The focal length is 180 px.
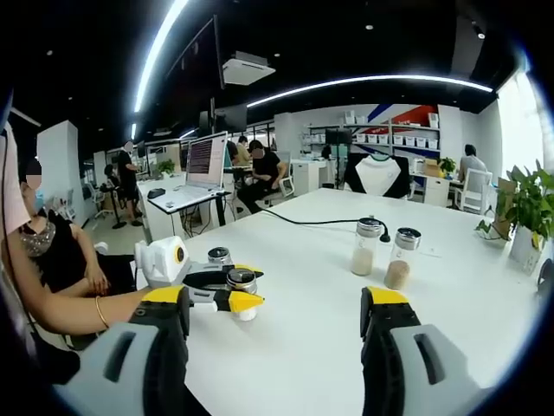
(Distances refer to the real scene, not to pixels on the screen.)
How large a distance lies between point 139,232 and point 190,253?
267.9 centimetres

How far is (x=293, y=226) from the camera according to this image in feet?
2.125

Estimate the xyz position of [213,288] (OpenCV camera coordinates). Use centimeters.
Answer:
(-10.0, 13.3, 26.7)

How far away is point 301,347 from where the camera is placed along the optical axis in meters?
0.210

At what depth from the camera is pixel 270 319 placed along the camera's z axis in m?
0.271

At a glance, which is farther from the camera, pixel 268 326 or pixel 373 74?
pixel 373 74

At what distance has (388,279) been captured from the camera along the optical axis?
0.307 meters

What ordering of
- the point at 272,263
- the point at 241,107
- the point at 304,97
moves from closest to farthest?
the point at 272,263 < the point at 241,107 < the point at 304,97

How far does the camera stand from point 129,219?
2890mm

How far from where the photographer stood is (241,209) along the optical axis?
250.6 centimetres

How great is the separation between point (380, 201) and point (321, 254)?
64.1cm

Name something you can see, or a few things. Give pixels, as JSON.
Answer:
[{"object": "seated person", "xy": [52, 260]}]

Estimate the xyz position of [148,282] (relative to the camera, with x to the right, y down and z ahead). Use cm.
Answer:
(-18.9, 11.3, 20.9)

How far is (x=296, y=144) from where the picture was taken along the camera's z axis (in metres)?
5.527

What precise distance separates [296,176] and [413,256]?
3377 millimetres

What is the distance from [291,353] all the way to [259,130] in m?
6.240

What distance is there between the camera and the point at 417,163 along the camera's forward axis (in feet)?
6.862

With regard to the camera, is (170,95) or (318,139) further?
(318,139)
